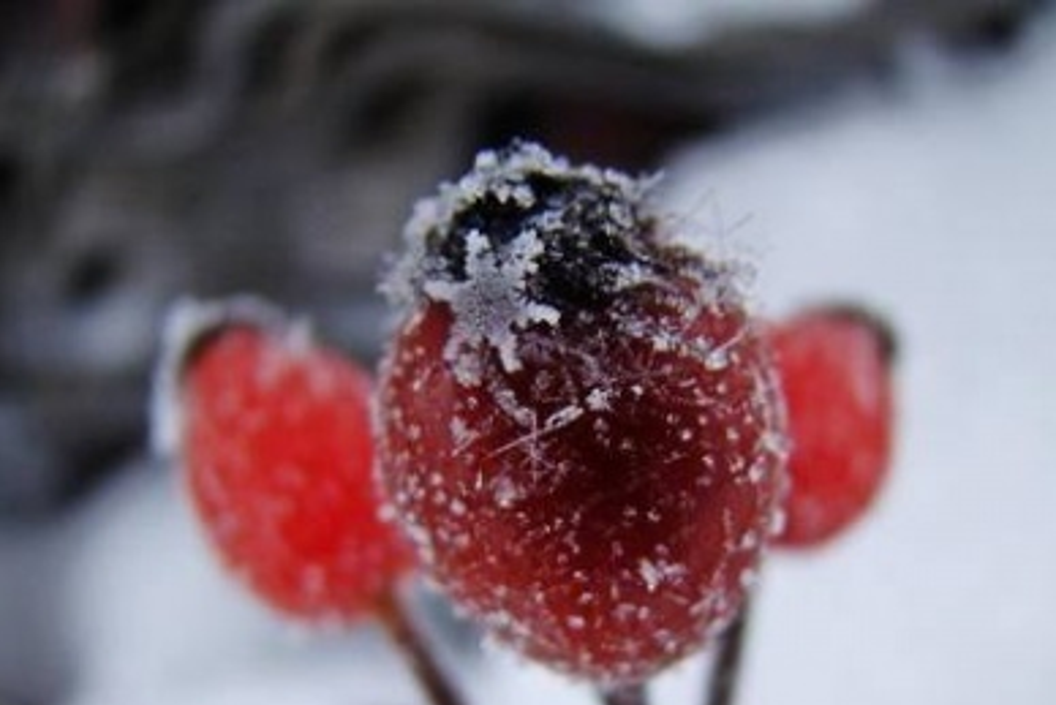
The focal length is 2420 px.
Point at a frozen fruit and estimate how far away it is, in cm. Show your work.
Position in the image: (575, 417)
Endpoints: (499, 156), (646, 673)
Size in pixels = √((646 - 499)² + (673 - 156)²) = 537 px
Physical size ≈ 1.4 cm
Distance from the camera = focal length × physical size / size in pixels = 2420 × 1.4 / 537 = 6.3 cm
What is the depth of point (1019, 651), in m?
0.11
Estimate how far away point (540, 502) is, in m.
0.06
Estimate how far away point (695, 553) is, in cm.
6.6
